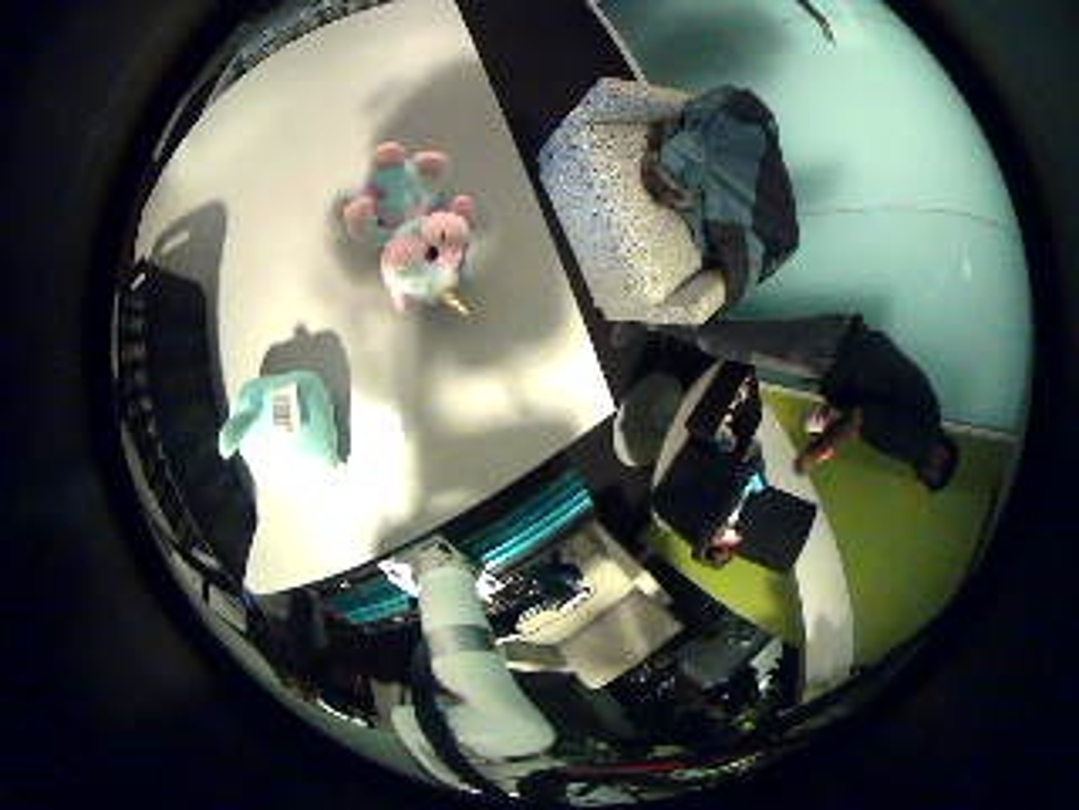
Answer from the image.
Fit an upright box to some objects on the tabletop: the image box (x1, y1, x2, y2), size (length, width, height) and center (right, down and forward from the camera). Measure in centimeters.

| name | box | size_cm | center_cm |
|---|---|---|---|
| unicorn plush toy | [344, 142, 475, 314] | [14.3, 11.0, 7.7] | [-12.0, -14.7, 17.1] |

